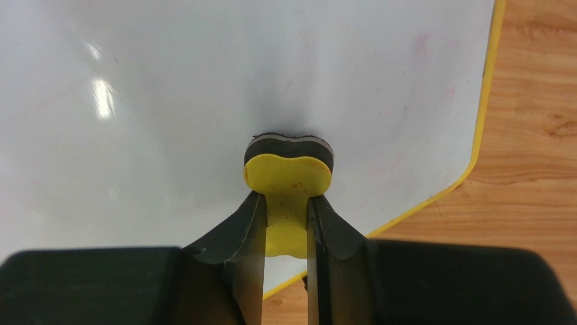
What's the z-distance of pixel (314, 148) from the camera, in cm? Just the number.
11.9
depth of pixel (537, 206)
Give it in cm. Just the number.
25.6
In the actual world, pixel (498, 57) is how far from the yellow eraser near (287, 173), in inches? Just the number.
9.4
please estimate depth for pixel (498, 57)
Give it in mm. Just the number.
244
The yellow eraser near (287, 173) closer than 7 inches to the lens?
Yes
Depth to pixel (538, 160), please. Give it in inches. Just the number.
10.0
